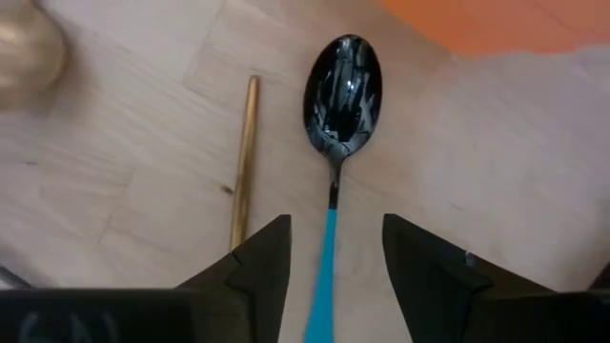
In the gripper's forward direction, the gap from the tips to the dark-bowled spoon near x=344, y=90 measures 3.7 cm.
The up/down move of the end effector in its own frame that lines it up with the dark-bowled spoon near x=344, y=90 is 4.3 cm up.
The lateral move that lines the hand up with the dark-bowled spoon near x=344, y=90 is 0.6 cm to the right.
